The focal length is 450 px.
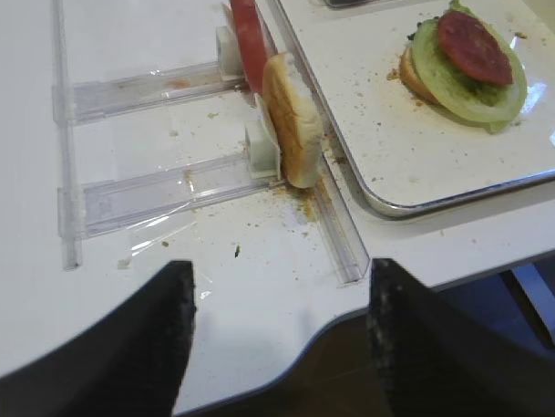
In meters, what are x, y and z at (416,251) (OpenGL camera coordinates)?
(0.092, -0.028, -0.299)

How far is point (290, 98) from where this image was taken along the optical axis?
0.839 ft

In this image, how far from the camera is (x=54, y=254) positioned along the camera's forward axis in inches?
11.61

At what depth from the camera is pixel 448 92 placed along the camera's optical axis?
0.34m

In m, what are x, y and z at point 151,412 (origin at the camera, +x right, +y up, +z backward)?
(-0.024, -0.038, -0.087)

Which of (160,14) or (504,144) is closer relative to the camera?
(504,144)

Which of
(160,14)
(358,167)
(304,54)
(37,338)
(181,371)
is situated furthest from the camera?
(160,14)

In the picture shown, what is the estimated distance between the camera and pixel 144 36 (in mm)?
401

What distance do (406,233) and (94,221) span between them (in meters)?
0.21

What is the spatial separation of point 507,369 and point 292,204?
250mm

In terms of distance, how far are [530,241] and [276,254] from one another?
0.17 meters

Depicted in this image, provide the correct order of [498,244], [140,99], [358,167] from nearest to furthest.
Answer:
1. [498,244]
2. [358,167]
3. [140,99]

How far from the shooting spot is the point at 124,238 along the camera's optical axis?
301 mm

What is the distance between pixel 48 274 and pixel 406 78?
30.2 centimetres

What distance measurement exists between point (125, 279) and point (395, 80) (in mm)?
263

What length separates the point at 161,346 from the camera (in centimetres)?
9.4

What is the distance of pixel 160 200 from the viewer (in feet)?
1.04

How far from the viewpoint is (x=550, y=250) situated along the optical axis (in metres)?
0.30

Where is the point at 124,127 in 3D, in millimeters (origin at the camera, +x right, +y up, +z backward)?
(-120, 64, -348)

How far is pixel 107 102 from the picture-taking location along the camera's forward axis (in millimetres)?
361

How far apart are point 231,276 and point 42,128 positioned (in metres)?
0.19

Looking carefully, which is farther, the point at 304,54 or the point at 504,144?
the point at 304,54

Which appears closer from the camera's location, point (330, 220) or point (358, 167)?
point (330, 220)
